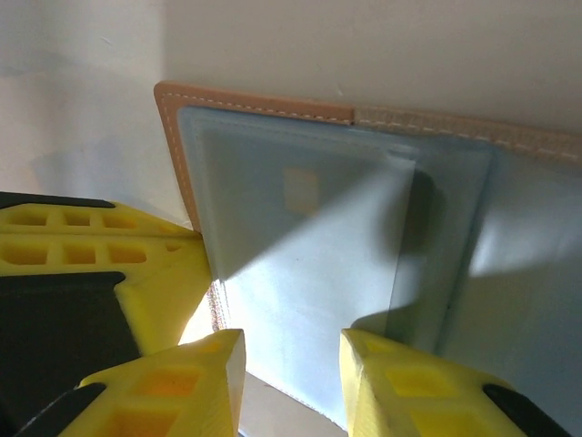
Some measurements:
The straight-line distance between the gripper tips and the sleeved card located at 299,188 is 4.3 cm.
